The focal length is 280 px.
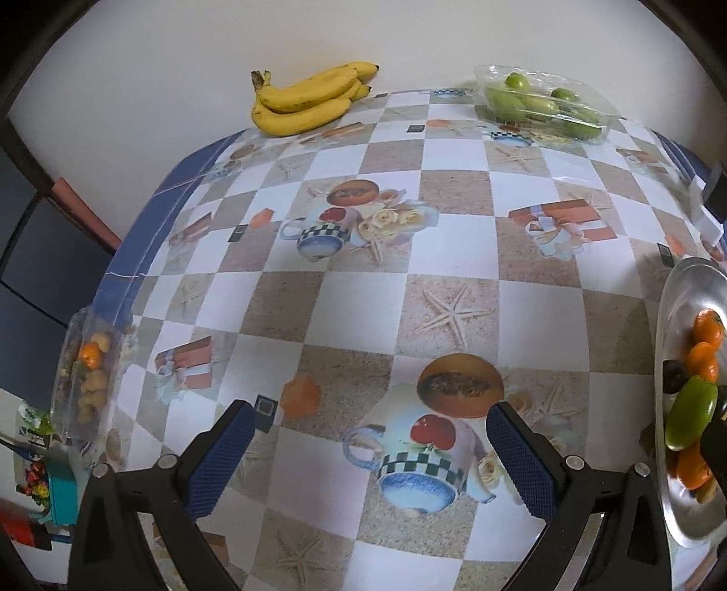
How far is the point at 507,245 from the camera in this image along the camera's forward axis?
7.40 inches

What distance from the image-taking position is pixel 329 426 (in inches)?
6.59

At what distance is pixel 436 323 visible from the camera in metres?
0.179

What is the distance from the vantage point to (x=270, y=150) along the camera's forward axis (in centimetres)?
35.5

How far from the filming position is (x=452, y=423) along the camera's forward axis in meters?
0.150

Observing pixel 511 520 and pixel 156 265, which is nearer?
pixel 511 520

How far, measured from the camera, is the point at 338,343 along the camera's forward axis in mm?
192

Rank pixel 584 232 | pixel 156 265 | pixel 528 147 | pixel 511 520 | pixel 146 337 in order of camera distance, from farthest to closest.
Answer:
1. pixel 156 265
2. pixel 146 337
3. pixel 528 147
4. pixel 584 232
5. pixel 511 520

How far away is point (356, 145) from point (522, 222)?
0.713 ft

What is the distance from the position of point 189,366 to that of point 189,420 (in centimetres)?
5.2

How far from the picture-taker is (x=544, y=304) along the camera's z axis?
0.535 ft

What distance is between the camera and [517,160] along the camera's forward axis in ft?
0.727

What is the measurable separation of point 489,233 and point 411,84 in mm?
358

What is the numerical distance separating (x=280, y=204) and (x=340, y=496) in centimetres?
28.1

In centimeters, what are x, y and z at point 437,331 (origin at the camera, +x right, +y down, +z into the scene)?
(4.5, 0.7, 17.7)

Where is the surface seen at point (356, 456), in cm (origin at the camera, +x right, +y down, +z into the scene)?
(-0.7, 8.3, 15.5)

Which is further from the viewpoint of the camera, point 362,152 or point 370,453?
point 362,152
